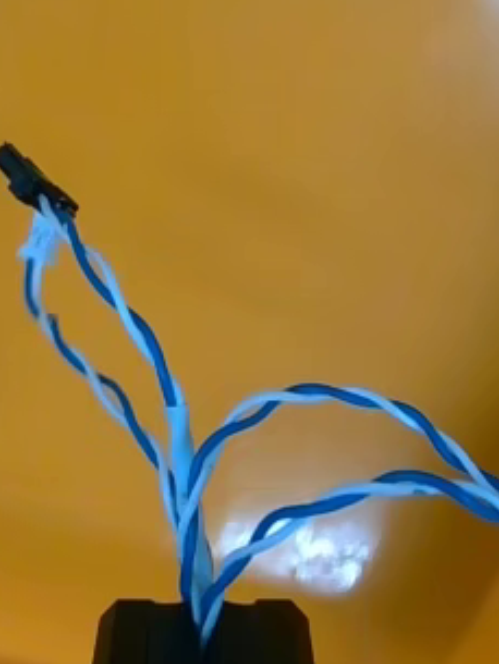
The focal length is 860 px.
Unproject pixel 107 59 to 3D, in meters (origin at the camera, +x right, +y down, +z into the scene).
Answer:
(-0.029, -0.055, 0.167)

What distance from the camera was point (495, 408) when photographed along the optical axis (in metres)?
0.22

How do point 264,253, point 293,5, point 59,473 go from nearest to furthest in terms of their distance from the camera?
1. point 293,5
2. point 264,253
3. point 59,473

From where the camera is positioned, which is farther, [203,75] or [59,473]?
[59,473]

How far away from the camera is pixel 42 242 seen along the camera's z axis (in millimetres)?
182

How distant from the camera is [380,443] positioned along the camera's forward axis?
22.1 cm

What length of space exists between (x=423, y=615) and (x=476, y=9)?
0.534 feet

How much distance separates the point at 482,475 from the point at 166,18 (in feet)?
0.45

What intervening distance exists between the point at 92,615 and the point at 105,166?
123 millimetres

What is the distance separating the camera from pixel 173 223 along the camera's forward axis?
0.610 ft

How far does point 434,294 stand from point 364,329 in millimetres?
18

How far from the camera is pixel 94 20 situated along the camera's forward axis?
0.16 metres

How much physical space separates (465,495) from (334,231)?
0.267 feet

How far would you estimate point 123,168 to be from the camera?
0.18 meters

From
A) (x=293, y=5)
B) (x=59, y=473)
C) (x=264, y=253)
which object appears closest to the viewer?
(x=293, y=5)

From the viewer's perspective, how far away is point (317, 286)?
19.8 cm

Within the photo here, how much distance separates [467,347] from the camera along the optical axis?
211mm

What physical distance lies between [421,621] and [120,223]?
5.64 inches

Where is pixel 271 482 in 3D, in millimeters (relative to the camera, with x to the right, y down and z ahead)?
(5, 37, 222)

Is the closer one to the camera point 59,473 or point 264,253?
point 264,253

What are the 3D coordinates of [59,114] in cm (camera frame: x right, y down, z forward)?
(-3.9, -4.5, 17.1)

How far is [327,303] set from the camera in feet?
0.66
